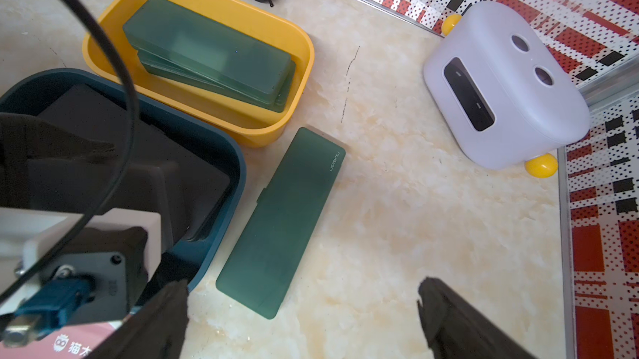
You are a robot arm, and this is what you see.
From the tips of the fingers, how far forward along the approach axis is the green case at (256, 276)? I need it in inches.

Approximately 4.6in.

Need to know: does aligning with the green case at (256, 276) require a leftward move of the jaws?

yes

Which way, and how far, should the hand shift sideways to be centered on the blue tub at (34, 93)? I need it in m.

That's 0.281m to the left.

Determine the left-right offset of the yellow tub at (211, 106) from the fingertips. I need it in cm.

Should be 12.6cm to the left.

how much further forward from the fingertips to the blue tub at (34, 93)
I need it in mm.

About 195mm.

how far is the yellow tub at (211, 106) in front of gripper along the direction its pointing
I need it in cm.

Looks like 27.3cm.

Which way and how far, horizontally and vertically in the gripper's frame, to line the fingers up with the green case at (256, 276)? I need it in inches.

It's 1.9in to the left and 5.0in down.

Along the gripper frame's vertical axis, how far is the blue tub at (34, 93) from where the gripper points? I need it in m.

The gripper should go 0.030m up.

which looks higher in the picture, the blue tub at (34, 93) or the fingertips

In the picture, the blue tub at (34, 93) appears higher than the fingertips.

